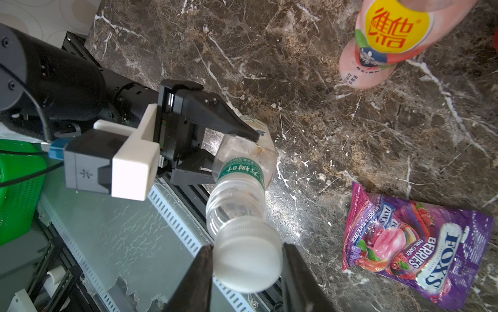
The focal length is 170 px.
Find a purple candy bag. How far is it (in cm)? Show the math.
Position in the image: (419, 243)
Edge pixels: (404, 284), (423, 203)
Span in pixels = √((423 − 404)² + (284 − 203)²) = 83 px
True span ≈ 12.1 cm
Distance = focal length × true span ÷ span in pixels = 170 × 12.1 ÷ 83 = 24.8 cm
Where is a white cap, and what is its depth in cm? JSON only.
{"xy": [248, 260], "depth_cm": 8.9}
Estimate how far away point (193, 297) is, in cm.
6.3
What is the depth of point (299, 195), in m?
0.319
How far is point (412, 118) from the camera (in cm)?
25.7
